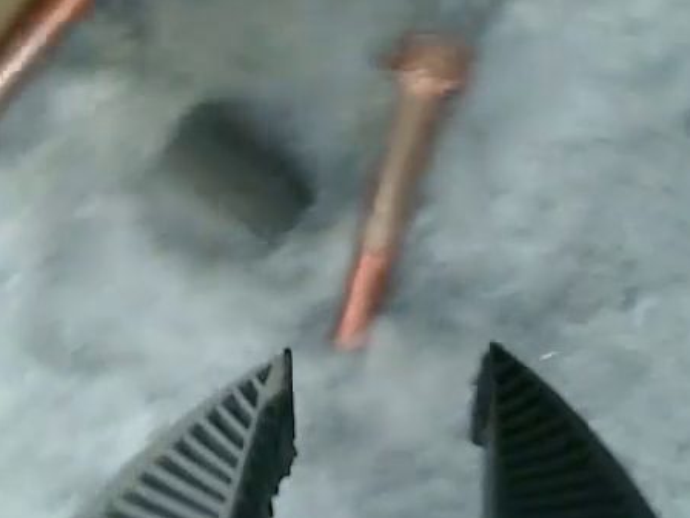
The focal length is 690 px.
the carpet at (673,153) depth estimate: 0.162 metres.
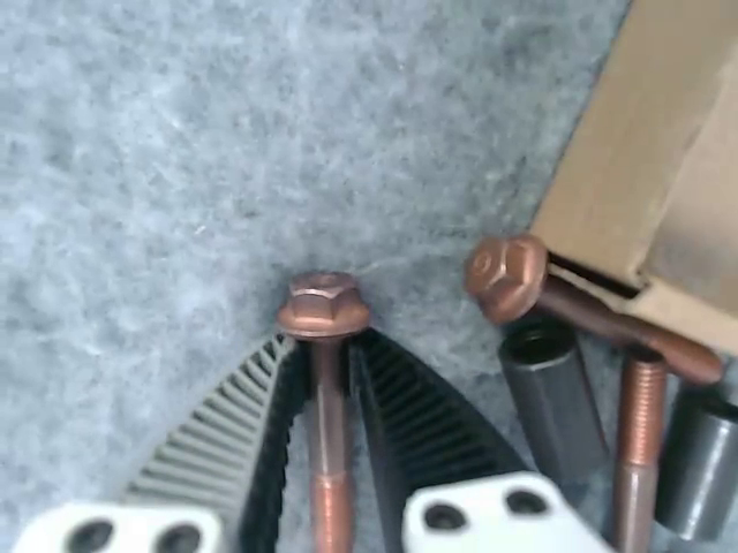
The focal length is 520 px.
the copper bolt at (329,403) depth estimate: 0.116 metres.
